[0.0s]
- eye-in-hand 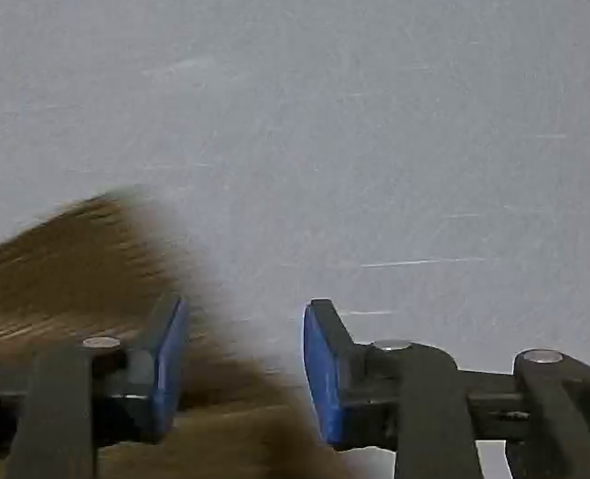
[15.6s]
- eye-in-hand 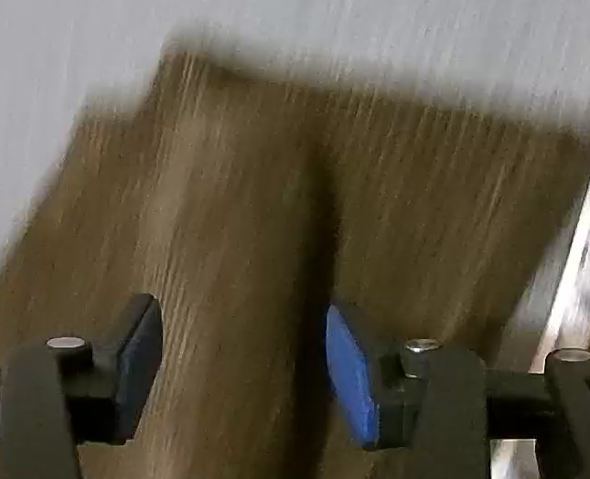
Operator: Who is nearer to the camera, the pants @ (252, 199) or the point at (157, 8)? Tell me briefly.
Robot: That's the pants @ (252, 199).
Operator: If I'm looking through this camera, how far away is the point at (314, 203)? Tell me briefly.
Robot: 10.8 inches.
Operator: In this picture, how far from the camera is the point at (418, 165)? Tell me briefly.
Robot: Around 10.7 inches.
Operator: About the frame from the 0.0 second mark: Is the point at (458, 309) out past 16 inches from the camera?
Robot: no
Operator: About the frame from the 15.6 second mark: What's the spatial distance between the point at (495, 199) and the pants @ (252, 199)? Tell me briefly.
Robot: Looks like 3.7 inches.
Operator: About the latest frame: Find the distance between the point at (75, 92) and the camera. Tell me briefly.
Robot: Looks like 17.2 inches.
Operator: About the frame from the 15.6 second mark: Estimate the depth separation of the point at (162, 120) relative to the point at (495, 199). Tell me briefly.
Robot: 2.8 inches more distance.
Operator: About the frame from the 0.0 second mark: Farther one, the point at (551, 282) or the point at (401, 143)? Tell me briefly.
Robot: I'd go with the point at (401, 143).
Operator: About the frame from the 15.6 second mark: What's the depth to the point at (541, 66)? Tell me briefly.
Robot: Estimated at 10.7 inches.
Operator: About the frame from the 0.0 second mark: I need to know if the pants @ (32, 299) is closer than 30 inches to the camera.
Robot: yes
